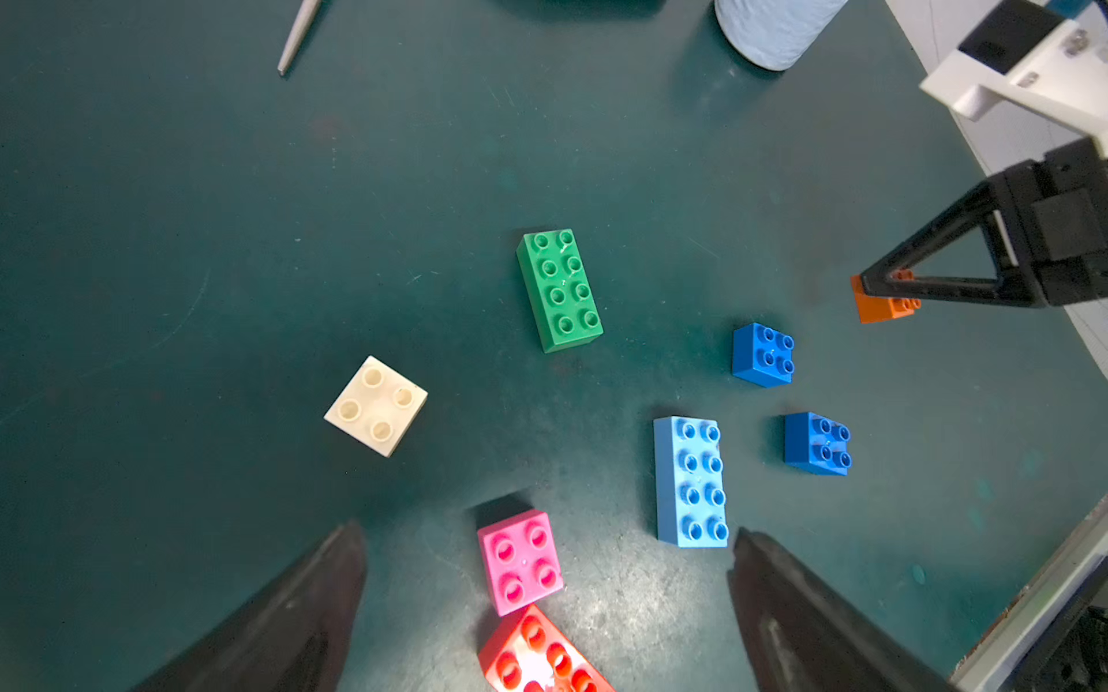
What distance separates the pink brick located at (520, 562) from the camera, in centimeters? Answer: Its depth is about 17.3 centimeters.
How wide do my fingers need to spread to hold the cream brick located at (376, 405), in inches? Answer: It measures about 1.2 inches.
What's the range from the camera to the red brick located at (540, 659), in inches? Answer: About 6.5 inches from the camera.
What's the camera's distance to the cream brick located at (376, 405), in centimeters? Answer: That's 17.2 centimeters.
